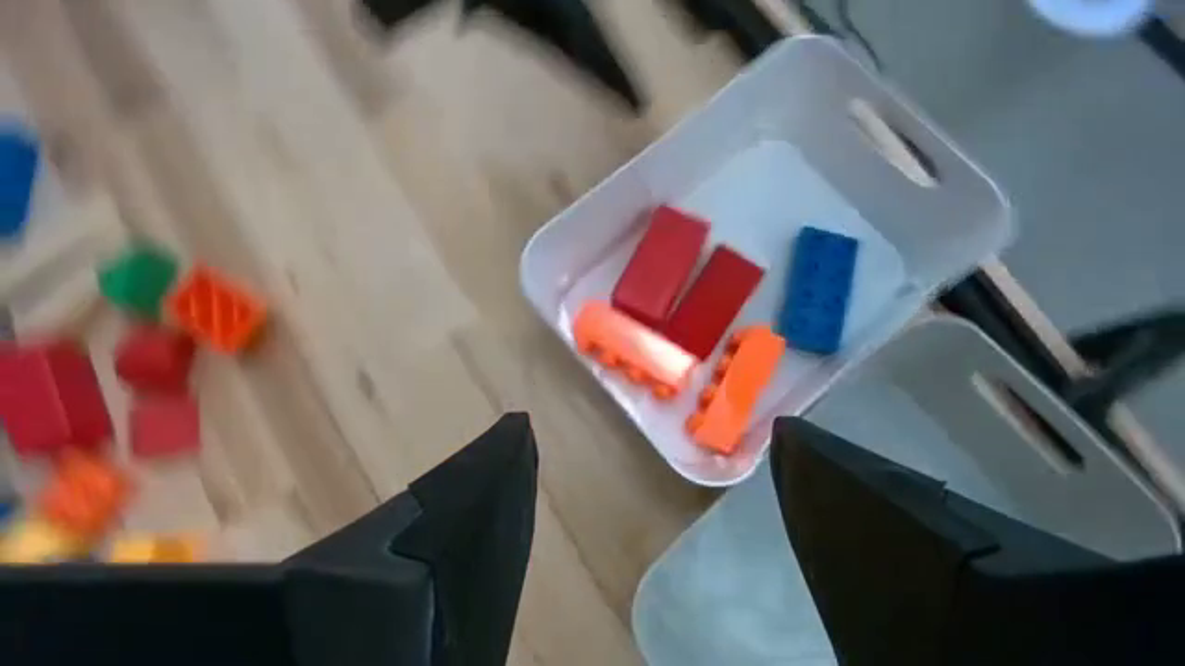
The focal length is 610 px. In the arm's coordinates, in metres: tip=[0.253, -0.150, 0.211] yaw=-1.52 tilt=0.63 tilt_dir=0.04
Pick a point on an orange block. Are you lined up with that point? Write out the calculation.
Orange block: at (717, 424)
Where the gripper would land if lowered straight down: (622, 485)
Error right in the image ≈ 0.047 m
Error up in the image ≈ 0.029 m
Image right, in the arm's axes = (cos(yaw), sin(yaw)) = (cos(-1.52), sin(-1.52)) = (0.051, -0.999)
Image up, in the arm's axes = (-sin(yaw), cos(yaw)) = (0.999, 0.051)
Move = error right × image right + error up × image up = 0.047 × (0.051, -0.999) + 0.029 × (0.999, 0.051) = (0.031, -0.045) m
Target = tip + move = (0.253, -0.150) + (0.031, -0.045) = (0.284, -0.195) m
Distance to move = √(0.031² + (-0.045)²) = 0.055 m
Lined up (within 0.02 m)? 0.055 ≥ 0.02, so no
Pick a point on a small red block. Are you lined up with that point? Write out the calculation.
Small red block: at (167, 419)
Where the gripper would land if lowered straight down: (622, 485)
Error right in the image ≈ -0.240 m
Error up in the image ≈ 0.033 m
Image right, in the arm's axes = (cos(yaw), sin(yaw)) = (cos(-1.52), sin(-1.52)) = (0.051, -0.999)
Image up, in the arm's axes = (-sin(yaw), cos(yaw)) = (0.999, 0.051)
Move = error right × image right + error up × image up = -0.240 × (0.051, -0.999) + 0.033 × (0.999, 0.051) = (0.021, 0.241) m
Target = tip + move = (0.253, -0.150) + (0.021, 0.241) = (0.274, 0.091) m
Distance to move = √(0.021² + 0.241²) = 0.242 m
Lined up (within 0.02 m)? 0.242 ≥ 0.02, so no
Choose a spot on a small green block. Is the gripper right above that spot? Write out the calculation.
Small green block: at (137, 276)
Where the gripper would land if lowered straight down: (622, 485)
Error right in the image ≈ -0.260 m
Error up in the image ≈ 0.108 m
Image right, in the arm's axes = (cos(yaw), sin(yaw)) = (cos(-1.52), sin(-1.52)) = (0.051, -0.999)
Image up, in the arm's axes = (-sin(yaw), cos(yaw)) = (0.999, 0.051)
Move = error right × image right + error up × image up = -0.260 × (0.051, -0.999) + 0.108 × (0.999, 0.051) = (0.095, 0.265) m
Target = tip + move = (0.253, -0.150) + (0.095, 0.265) = (0.348, 0.115) m
Distance to move = √(0.095² + 0.265²) = 0.282 m
Lined up (within 0.02 m)? 0.282 ≥ 0.02, so no
